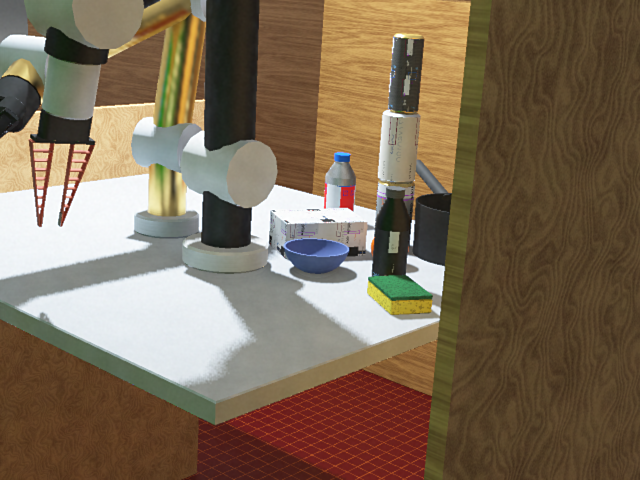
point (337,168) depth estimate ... 192 cm.
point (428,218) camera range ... 173 cm.
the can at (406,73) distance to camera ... 172 cm.
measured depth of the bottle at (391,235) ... 156 cm.
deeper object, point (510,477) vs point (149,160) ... Point (149,160).
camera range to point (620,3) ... 98 cm.
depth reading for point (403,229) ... 156 cm.
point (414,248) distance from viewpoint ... 178 cm.
